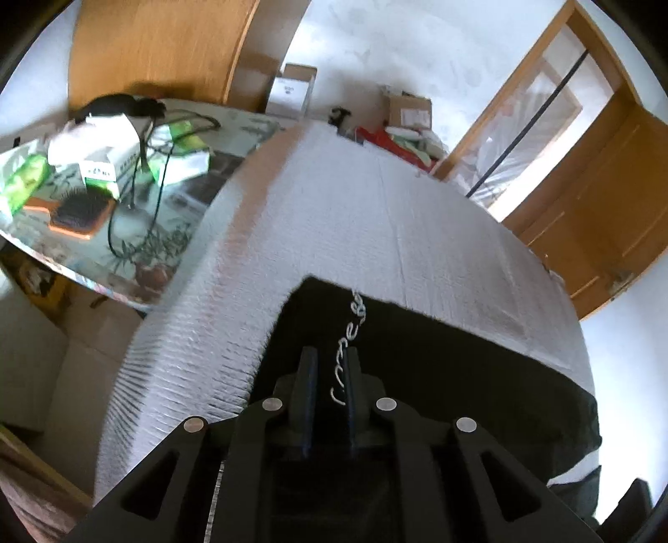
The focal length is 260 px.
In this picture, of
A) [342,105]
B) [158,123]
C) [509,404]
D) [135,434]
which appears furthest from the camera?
[342,105]

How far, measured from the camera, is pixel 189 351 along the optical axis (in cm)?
13.2

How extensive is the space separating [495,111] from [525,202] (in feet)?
3.105

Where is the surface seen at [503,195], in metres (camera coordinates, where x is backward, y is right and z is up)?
(-1.596, 1.333, 0.711)

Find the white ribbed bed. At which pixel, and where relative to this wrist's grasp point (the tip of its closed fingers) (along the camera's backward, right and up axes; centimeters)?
(417, 233), offset (-15.8, 10.1, 9.7)

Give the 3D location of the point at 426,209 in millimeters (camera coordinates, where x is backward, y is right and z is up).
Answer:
(-335, 132, 108)

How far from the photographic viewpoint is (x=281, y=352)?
153 millimetres

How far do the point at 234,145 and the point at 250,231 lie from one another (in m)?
0.405

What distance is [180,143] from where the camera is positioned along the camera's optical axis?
0.341m

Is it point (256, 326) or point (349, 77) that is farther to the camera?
point (349, 77)

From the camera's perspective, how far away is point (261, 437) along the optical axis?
0.203 feet

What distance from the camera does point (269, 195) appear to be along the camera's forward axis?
0.227 meters

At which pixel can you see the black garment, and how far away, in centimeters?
(459,368), 20.2 centimeters

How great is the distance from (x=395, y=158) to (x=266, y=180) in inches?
10.75

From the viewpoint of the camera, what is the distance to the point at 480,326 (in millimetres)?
248

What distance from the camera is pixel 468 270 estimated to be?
29.6cm

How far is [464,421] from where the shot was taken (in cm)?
6.7

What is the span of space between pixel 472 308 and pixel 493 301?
6.0 centimetres

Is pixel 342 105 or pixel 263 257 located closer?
pixel 263 257
